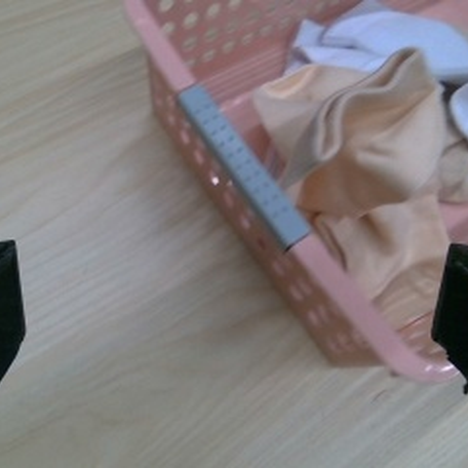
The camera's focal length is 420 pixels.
**Longest side of the grey handle strip seen at 273,209 — how long?**
Somewhere around 7.8 centimetres.

**The grey handle strip seen at 273,209 is how far from the camera?**
That's 16.0 centimetres.

**Any idea how wide the grey handle strip seen at 273,209 is?**
Just about 1.2 centimetres.

**Give me the range from the camera to the basket seen at 215,43.**
About 25.8 centimetres from the camera.

